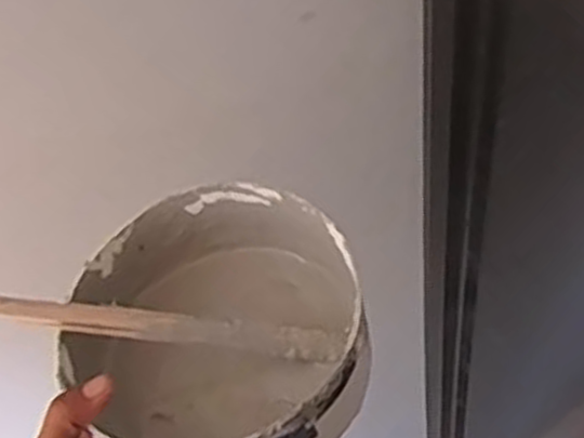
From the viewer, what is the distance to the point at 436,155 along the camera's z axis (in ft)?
3.181

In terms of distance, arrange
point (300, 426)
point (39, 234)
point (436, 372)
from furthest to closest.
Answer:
1. point (436, 372)
2. point (39, 234)
3. point (300, 426)

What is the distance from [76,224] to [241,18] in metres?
0.221

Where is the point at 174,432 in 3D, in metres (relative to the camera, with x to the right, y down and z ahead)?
(-0.073, 0.134, 0.552)

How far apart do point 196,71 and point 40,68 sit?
12.2 cm

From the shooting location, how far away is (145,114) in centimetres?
71.2

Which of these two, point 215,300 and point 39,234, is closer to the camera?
point 215,300

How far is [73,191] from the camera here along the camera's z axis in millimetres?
726

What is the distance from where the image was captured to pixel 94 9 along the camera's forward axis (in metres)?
0.630

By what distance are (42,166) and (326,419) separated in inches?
12.93

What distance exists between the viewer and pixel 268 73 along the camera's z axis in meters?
0.737

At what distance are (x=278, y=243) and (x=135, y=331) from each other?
0.394 ft

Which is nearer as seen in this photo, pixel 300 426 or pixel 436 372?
pixel 300 426

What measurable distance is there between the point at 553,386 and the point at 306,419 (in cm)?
168.5

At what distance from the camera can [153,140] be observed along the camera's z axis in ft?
2.403

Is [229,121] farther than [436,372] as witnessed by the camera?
No

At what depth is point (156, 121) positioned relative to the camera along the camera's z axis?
72.2 cm

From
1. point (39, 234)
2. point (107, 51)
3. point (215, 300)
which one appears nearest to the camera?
point (215, 300)

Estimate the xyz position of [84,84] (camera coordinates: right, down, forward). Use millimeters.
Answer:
(-154, -100, 670)

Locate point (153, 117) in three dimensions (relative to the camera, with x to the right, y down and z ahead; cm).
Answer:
(-11.1, -8.2, 71.9)

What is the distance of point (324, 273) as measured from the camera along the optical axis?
596 mm

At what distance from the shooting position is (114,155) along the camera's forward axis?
722 mm

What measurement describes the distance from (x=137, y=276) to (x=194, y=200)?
0.070 m
